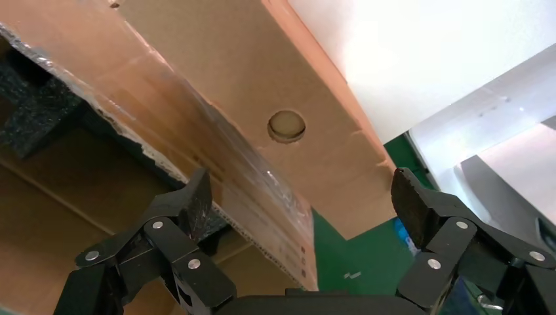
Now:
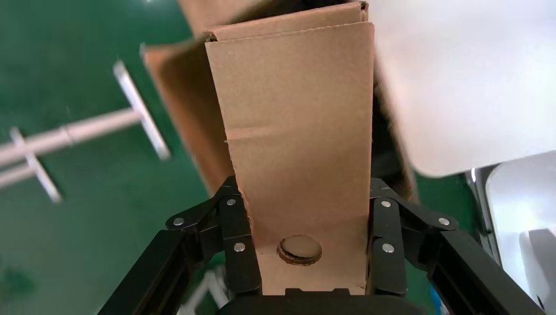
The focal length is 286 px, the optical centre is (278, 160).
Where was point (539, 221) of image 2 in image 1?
[469, 149]
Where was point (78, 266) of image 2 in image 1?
out of view
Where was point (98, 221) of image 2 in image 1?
hidden
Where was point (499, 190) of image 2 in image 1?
[422, 132]
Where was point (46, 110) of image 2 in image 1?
out of view
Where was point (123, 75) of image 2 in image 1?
out of view
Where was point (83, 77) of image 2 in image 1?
out of view
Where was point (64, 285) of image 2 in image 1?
out of view
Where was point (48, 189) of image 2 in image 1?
out of view
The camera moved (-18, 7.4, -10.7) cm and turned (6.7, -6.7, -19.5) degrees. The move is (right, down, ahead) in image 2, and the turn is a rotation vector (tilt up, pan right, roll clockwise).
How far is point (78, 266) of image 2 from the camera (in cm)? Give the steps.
Same point in image 1: out of view, so can't triangulate
Estimated depth ≈ 197.3 cm
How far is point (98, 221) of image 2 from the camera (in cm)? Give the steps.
Same point in image 1: hidden, so can't triangulate
Estimated depth ≈ 173.7 cm
